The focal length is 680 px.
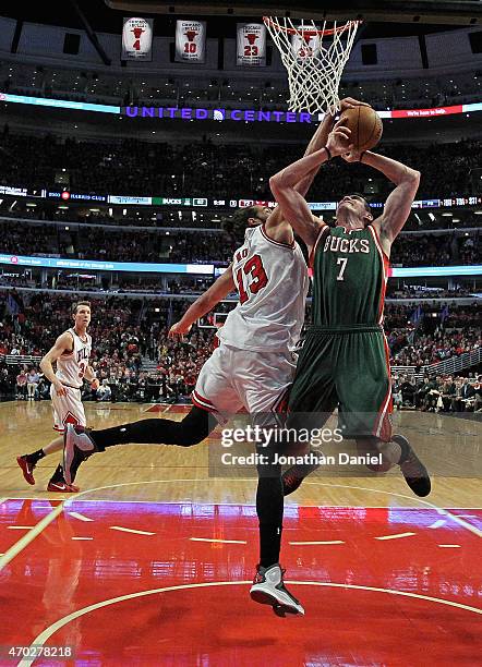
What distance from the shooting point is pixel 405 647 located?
10.8ft

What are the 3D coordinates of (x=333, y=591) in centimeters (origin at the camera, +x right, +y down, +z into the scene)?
(57, 158, 420)

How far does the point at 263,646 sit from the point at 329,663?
0.36 m

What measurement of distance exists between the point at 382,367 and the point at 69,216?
1425 inches

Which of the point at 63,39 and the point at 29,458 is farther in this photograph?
the point at 63,39

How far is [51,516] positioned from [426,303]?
30.7m

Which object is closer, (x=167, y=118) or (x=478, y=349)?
(x=478, y=349)

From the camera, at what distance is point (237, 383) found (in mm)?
3832

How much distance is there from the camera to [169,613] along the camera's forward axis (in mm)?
3770

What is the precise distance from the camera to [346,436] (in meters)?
3.48

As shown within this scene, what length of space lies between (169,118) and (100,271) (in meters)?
8.88

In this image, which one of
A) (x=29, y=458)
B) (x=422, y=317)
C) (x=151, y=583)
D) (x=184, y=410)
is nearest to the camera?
(x=151, y=583)

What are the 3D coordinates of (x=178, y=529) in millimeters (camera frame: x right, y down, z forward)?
(-524, 1635, 5719)

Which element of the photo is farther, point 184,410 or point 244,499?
point 184,410

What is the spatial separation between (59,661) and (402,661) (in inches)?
61.0

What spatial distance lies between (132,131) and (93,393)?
20.3 metres

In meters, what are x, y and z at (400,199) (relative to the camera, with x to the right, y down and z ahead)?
(0.86, -0.72, 3.68)

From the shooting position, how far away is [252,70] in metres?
36.8

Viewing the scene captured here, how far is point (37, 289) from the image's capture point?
33.3m

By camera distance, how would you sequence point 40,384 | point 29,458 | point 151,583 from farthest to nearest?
point 40,384 > point 29,458 > point 151,583

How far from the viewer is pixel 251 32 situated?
27.3 meters

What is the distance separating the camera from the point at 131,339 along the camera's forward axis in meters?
30.7

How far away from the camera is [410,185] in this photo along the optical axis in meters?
3.69
